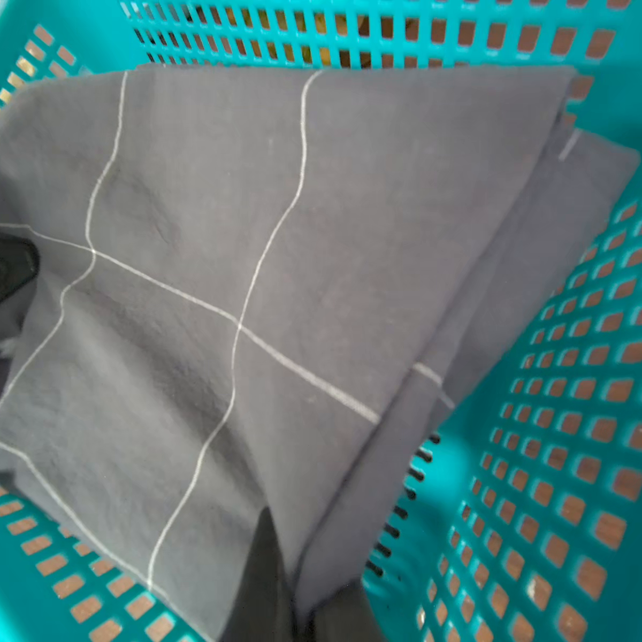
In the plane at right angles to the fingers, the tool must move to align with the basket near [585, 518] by 7 cm right and 1 cm up.
